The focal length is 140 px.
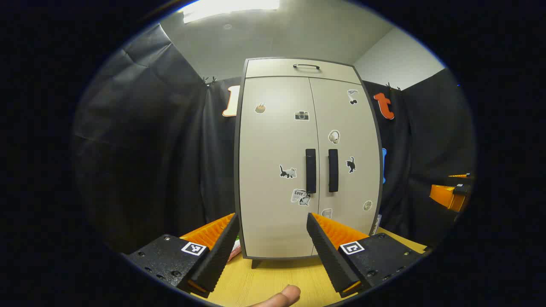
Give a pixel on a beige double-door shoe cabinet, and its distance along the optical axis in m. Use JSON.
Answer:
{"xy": [277, 140], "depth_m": 0.401}

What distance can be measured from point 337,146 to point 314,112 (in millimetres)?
145

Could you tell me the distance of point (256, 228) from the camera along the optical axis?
1.266 feet

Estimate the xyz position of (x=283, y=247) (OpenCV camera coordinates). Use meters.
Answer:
(0.039, 0.374, 0.385)

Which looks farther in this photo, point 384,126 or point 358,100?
point 384,126

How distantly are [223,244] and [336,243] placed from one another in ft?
0.289

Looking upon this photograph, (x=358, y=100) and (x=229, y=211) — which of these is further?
(x=229, y=211)

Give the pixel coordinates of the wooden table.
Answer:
[273, 281]

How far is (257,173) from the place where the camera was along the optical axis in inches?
15.50

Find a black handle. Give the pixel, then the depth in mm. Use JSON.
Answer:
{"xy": [306, 66], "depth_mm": 432}

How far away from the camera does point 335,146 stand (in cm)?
39.2

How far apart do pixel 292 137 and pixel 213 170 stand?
25.33 inches

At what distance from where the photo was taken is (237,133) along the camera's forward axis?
0.404 m

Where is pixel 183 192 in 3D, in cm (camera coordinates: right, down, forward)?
(-51.8, 24.6, 64.7)

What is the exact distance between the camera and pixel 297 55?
1.453 m

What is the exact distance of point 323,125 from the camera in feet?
1.315

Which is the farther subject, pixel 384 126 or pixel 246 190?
pixel 384 126

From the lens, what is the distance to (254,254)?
1.268ft

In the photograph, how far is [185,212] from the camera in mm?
628

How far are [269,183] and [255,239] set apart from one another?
0.791 ft
